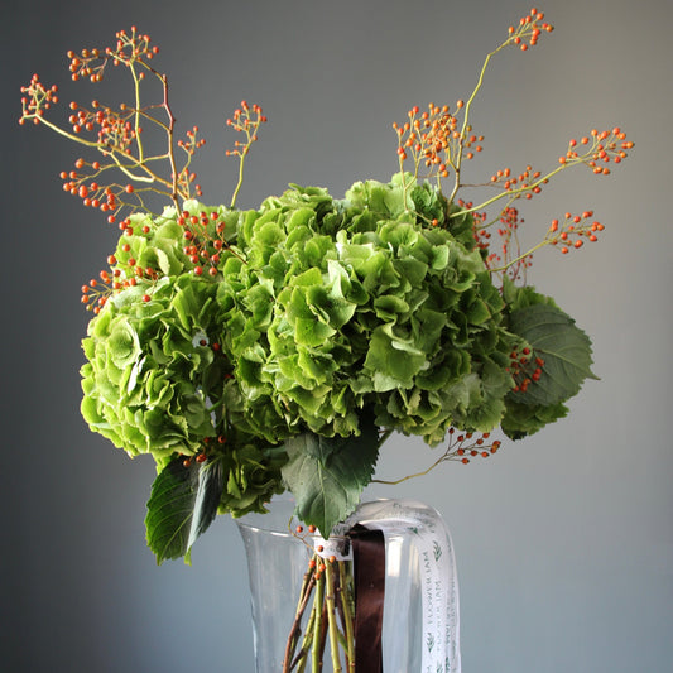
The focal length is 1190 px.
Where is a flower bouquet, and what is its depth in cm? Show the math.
Position in the image: (308, 317)
Endpoints: (86, 297), (586, 337)
Span in pixels = √((586 − 86)² + (337 − 297)²) = 502 px
Real span ≈ 38.4 cm
Depth = focal length × real span ÷ span in pixels = 1190 × 38.4 ÷ 502 = 91.0 cm
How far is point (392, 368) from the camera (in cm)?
84.8
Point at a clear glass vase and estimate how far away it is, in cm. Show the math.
Position in the image: (344, 597)
Endpoints: (250, 585), (457, 600)
Span in pixels = √((457 − 250)² + (600 − 585)²) = 208 px
Real span ≈ 17.0 cm
Depth = focal length × real span ÷ span in pixels = 1190 × 17.0 ÷ 208 = 97.3 cm
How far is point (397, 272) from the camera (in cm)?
84.7
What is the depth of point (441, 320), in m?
0.862
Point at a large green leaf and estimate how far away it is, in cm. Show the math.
Position in the image: (330, 475)
Endpoints: (299, 518), (368, 423)
Span in pixels = √((368 − 299)² + (518 − 423)²) = 117 px
Real span ≈ 8.8 cm
Depth = focal length × real span ÷ span in pixels = 1190 × 8.8 ÷ 117 = 89.5 cm
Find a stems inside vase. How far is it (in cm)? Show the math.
Position in the image: (323, 619)
Endpoints: (315, 672), (332, 558)
Span in pixels = √((332 − 315)² + (672 − 558)²) = 115 px
Real span ≈ 9.3 cm
Depth = focal length × real span ÷ span in pixels = 1190 × 9.3 ÷ 115 = 96.2 cm
